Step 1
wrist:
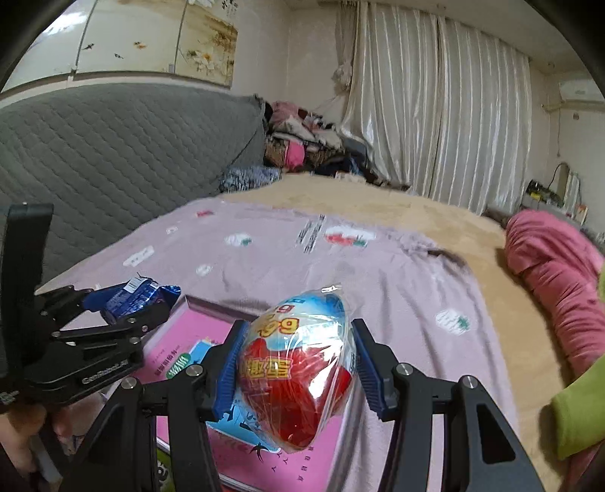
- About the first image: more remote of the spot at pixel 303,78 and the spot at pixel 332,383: spot at pixel 303,78
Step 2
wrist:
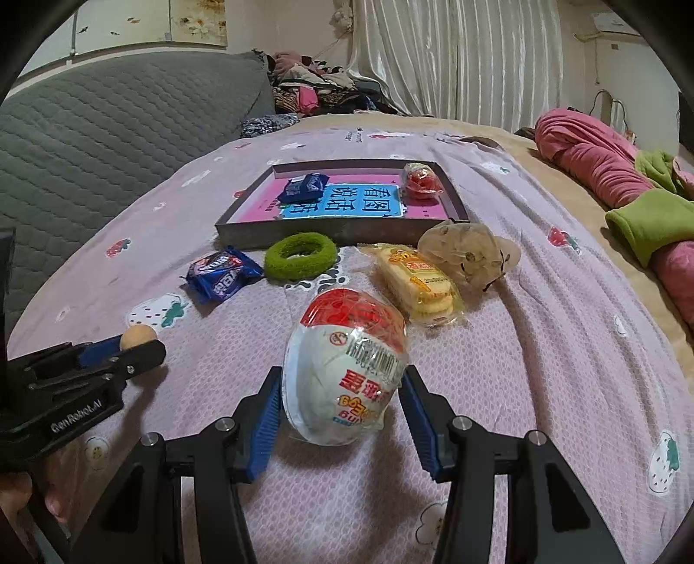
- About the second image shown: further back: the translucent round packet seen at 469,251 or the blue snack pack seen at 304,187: blue snack pack
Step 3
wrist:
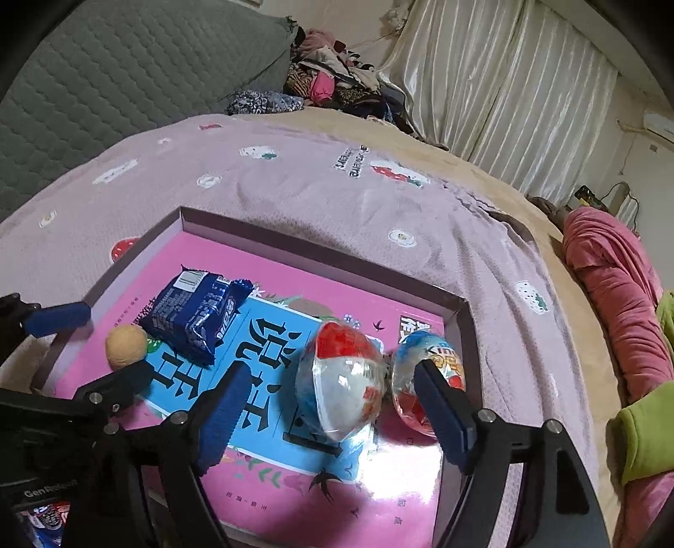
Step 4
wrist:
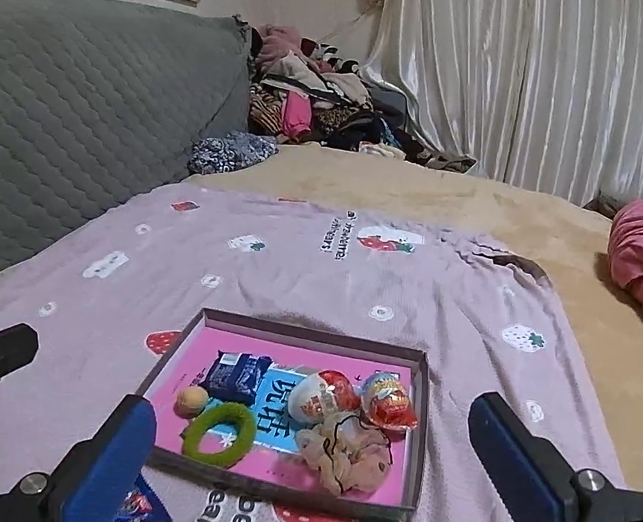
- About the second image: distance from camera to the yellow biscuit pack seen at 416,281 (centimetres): 18.0
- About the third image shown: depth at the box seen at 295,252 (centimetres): 23.4
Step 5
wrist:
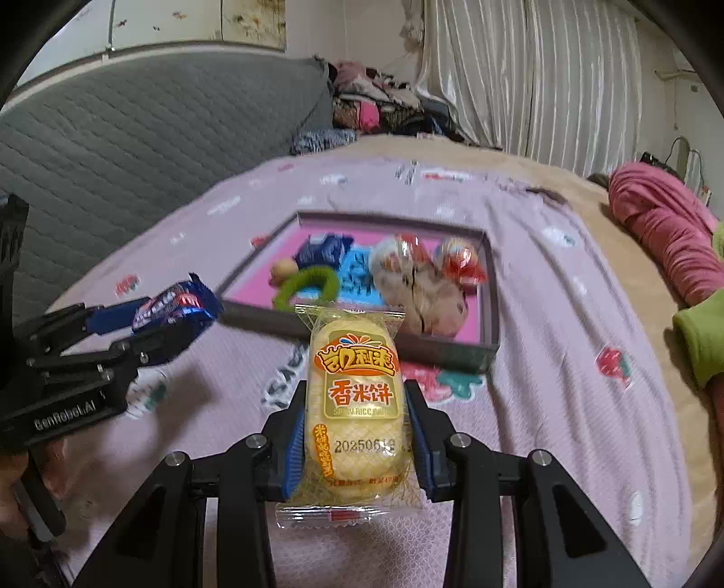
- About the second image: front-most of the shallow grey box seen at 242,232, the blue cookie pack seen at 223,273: blue cookie pack
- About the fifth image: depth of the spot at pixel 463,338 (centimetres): 25.9
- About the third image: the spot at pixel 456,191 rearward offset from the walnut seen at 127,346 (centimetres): 42.1
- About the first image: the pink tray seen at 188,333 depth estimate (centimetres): 32.4
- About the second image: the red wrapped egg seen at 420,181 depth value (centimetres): 32.9
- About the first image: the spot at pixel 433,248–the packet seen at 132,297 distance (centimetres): 66.7
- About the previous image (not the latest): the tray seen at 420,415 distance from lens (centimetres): 41.1
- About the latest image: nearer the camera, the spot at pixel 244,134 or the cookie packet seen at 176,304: cookie packet seen at 176,304
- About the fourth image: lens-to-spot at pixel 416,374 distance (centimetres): 48.1
